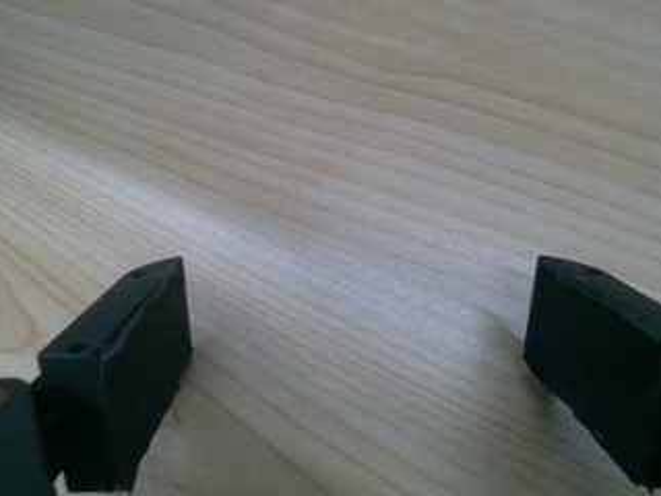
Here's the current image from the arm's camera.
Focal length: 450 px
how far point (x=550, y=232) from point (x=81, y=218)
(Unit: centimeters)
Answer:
12.9 centimeters
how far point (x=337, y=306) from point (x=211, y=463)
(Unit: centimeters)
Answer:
4.5 centimeters
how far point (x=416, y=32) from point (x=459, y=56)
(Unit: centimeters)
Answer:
1.9 centimeters
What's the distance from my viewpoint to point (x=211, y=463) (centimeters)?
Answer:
9.3 centimeters
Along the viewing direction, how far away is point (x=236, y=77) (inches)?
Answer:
5.9 inches
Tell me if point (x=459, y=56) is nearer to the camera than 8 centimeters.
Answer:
nope
